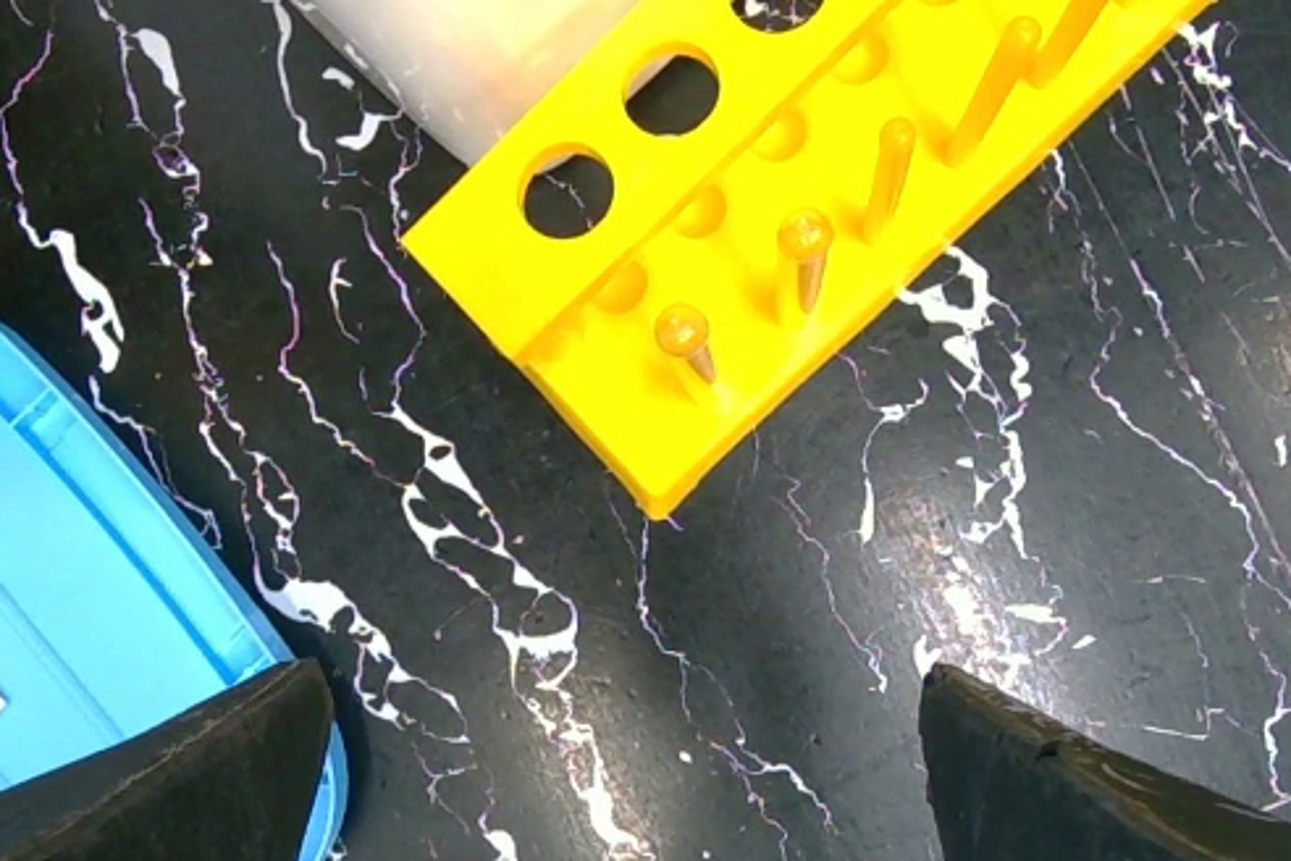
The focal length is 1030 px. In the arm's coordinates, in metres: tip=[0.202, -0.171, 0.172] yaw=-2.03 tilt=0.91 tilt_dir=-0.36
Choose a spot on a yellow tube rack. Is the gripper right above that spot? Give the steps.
Yellow tube rack: pixel (717, 258)
Where the gripper would land: (692, 637)
Offset right in the picture ≈ 0.008 m
Offset up in the picture ≈ 0.111 m
Picture right, in the arm's axes = (cos(yaw), sin(yaw)) = (cos(-2.03), sin(-2.03)) = (-0.443, -0.896)
Picture up, in the arm's axes = (-sin(yaw), cos(yaw)) = (0.896, -0.443)
Move = offset right * picture right + offset up * picture up = 0.008 * (-0.443, -0.896) + 0.111 * (0.896, -0.443) = (0.096, -0.056) m
Goal = tip + move = (0.202, -0.171) + (0.096, -0.056) = (0.298, -0.227) m
Length of the move = sqrt(0.096^2 + (-0.056)^2) = 0.111 m
Lined up (within 0.02 m)? 0.111 >= 0.02, so no
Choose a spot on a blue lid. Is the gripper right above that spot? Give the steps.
Blue lid: pixel (11, 605)
Where the gripper would land: (692, 637)
Offset right in the picture ≈ -0.221 m
Offset up in the picture ≈ 0.007 m
Picture right, in the arm's axes = (cos(yaw), sin(yaw)) = (cos(-2.03), sin(-2.03)) = (-0.443, -0.896)
Picture up, in the arm's axes = (-sin(yaw), cos(yaw)) = (0.896, -0.443)
Move = offset right * picture right + offset up * picture up = -0.221 * (-0.443, -0.896) + 0.007 * (0.896, -0.443) = (0.104, 0.195) m
Goal = tip + move = (0.202, -0.171) + (0.104, 0.195) = (0.306, 0.024) m
Length of the move = sqrt(0.104^2 + 0.195^2) = 0.221 m
Lined up (within 0.02 m)? 0.221 >= 0.02, so no
